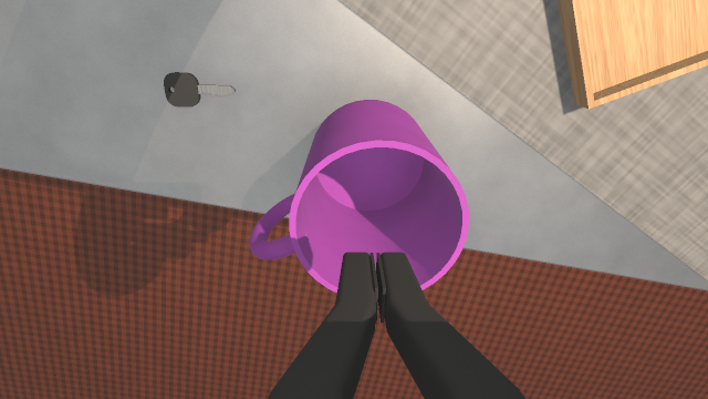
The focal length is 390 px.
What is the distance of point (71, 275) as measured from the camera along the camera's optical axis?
132.8 cm

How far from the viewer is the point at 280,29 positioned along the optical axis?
0.790 feet

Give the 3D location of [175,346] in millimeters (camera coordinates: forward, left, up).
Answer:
(1456, 666, -547)

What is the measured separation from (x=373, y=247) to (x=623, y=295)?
1515 mm

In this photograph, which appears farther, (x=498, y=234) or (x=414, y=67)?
(x=498, y=234)

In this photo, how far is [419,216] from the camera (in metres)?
0.243

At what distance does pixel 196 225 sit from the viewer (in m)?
1.258

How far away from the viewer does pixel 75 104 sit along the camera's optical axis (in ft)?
0.846

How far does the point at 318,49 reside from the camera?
9.67 inches

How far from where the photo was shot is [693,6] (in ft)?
0.767

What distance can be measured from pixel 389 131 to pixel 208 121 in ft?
0.473

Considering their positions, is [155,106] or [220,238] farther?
[220,238]

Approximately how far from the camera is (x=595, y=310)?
1.408m

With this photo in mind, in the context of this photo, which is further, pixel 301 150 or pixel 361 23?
pixel 301 150

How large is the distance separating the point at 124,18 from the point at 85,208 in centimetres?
122.7

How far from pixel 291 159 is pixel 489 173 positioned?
14.1 centimetres

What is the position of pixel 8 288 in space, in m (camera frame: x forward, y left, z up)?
(1.347, 1.193, -0.307)
